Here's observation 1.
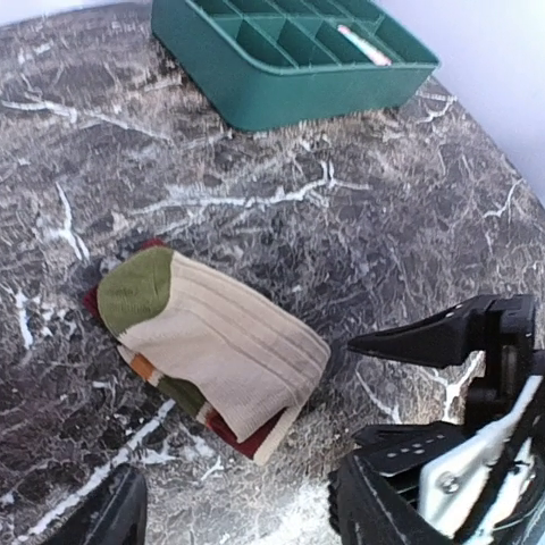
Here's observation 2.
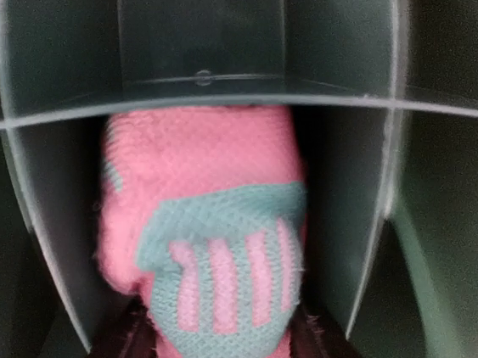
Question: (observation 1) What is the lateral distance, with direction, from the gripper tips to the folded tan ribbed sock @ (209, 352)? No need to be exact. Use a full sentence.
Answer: Centering the tool tip on the folded tan ribbed sock @ (209, 352) calls for a sideways translation of 17 mm to the left.

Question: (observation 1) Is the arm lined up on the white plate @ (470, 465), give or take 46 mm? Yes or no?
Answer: no

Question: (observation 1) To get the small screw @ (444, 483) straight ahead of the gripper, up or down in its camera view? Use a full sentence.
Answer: To point right at the small screw @ (444, 483), the image-frame shift for the gripper is down.

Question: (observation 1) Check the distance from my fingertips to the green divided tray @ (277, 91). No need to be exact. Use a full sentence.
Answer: From the end effector fingertips to the green divided tray @ (277, 91) it is 297 mm.

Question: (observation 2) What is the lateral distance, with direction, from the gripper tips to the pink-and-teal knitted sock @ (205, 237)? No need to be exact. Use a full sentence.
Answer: The side-to-side move that centers the gripper on the pink-and-teal knitted sock @ (205, 237) is 5 mm to the left.

